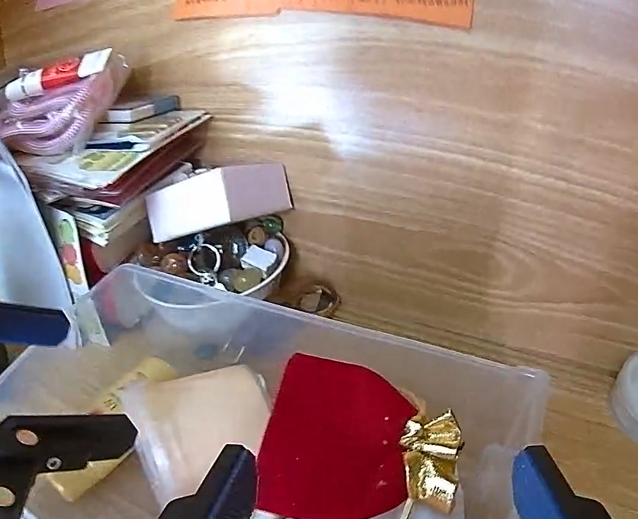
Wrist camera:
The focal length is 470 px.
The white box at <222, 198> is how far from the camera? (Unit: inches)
Approximately 10.9 in
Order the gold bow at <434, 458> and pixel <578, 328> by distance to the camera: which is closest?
The gold bow at <434, 458>
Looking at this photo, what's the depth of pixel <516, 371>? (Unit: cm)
Approximately 19.7 cm
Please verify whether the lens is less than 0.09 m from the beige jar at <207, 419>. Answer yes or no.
No
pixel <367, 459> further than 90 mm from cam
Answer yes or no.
Yes
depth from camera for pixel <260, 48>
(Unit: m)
Approximately 0.296 m
